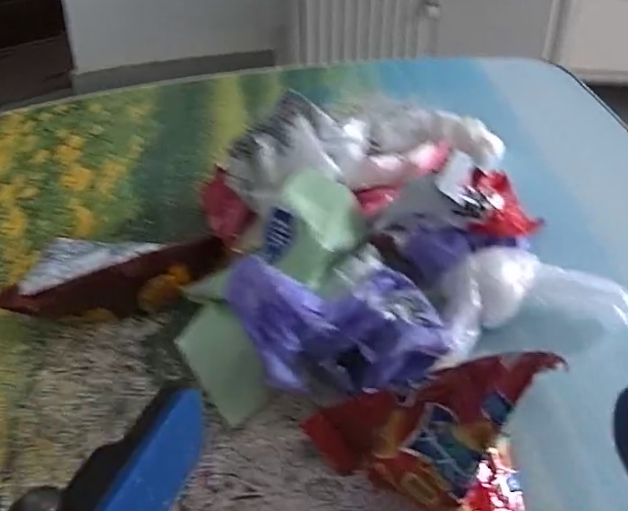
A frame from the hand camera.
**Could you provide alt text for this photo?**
A pile of crumpled, colourful wrappers and clear plastic lies on a table surface printed with a nature scene, with a radiator in the background.

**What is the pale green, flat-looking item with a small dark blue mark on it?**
It appears to be a pale green wrapper or piece of packaging bearing a dark blue label.

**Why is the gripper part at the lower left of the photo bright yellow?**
The gripper part at the lower left is not yellow; it is blue and black.

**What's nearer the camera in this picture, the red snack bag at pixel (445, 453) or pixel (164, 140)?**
The red snack bag at pixel (445, 453)

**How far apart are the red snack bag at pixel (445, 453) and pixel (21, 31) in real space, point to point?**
Approx. 2.299 meters

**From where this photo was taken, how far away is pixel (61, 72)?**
Approx. 1.644 meters

